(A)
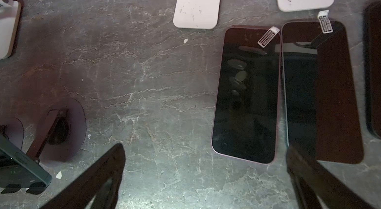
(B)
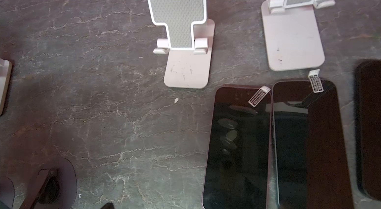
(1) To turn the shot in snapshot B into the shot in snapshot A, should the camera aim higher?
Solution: no
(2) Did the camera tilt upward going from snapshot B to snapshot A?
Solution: no
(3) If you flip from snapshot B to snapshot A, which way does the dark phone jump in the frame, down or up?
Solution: up
